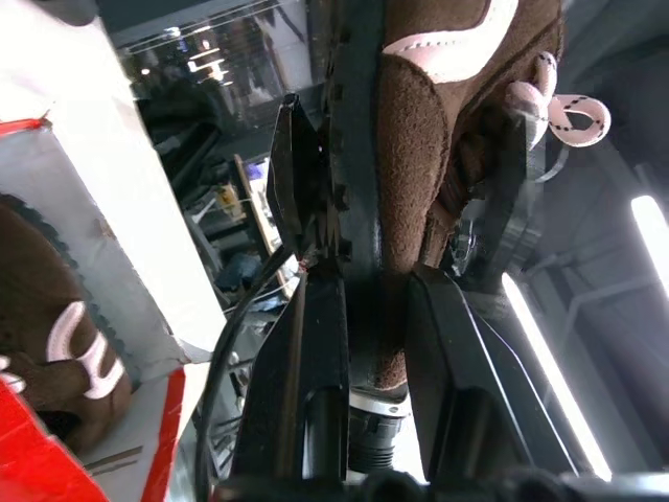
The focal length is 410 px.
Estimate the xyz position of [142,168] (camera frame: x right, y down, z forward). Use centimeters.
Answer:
(-29.6, -12.9, 63.2)

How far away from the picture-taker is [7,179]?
251 mm

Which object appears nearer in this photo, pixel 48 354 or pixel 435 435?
pixel 435 435

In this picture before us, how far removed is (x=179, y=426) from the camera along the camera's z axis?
0.28 metres

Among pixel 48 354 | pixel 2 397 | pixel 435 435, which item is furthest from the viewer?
pixel 48 354

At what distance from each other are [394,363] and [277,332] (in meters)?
0.03

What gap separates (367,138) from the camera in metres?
0.08

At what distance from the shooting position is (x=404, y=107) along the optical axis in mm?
83

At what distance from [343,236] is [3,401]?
15.2cm

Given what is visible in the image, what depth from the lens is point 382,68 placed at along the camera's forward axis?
83mm

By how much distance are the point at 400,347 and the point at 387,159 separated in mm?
40

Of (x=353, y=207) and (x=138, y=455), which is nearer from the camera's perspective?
(x=353, y=207)

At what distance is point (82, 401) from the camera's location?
0.23 metres

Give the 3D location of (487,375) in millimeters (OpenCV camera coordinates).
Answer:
(23, 19, 62)

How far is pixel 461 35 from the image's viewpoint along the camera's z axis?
0.09 m

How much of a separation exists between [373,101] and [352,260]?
0.03 m

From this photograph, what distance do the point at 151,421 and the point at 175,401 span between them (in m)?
0.02

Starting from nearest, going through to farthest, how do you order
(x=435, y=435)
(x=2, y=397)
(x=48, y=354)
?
(x=435, y=435)
(x=2, y=397)
(x=48, y=354)

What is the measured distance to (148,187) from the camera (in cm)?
62.6

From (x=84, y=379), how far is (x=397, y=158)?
0.781 ft

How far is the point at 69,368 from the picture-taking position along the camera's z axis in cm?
23.0

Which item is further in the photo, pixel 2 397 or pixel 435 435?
pixel 2 397

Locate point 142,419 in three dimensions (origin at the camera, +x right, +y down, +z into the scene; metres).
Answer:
(-0.133, 0.116, 0.283)
